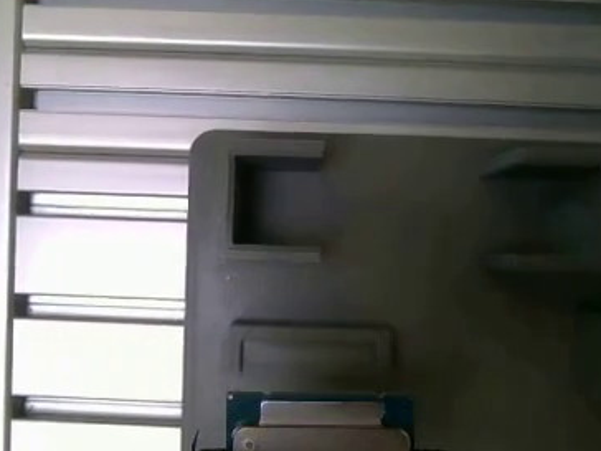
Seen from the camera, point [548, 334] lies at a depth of 24 cm.
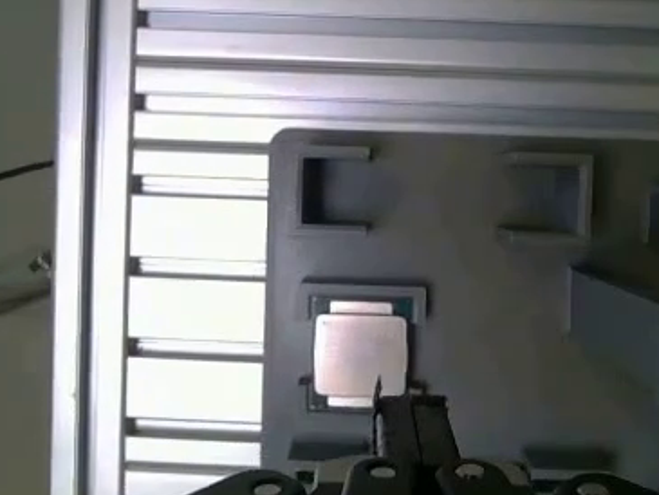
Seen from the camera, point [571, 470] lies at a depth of 34 cm.
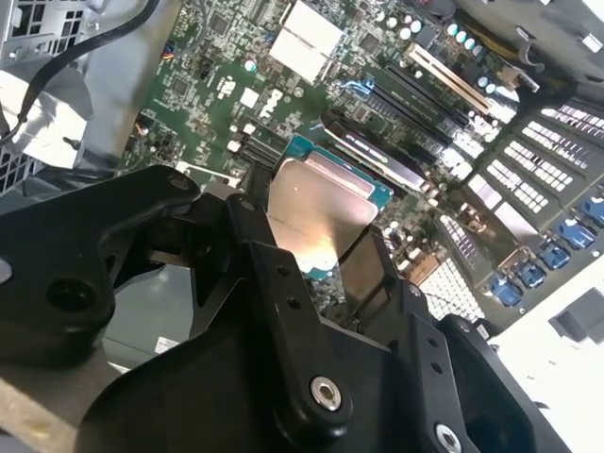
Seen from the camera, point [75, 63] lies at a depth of 31 cm.
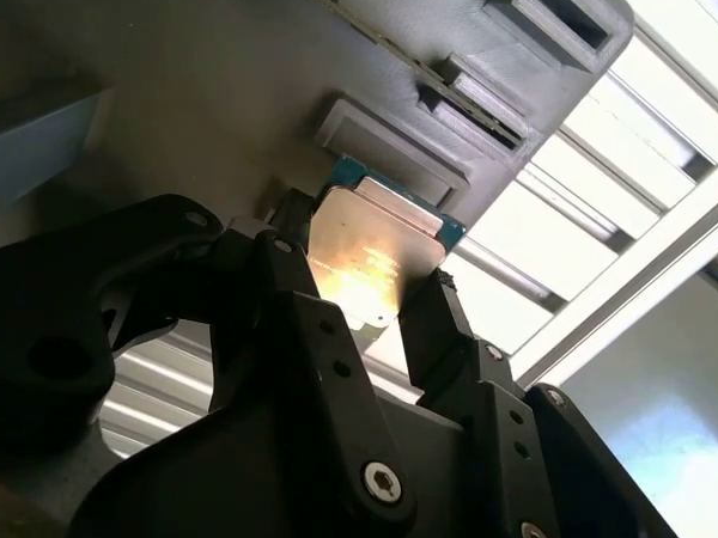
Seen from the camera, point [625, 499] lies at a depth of 9 cm.
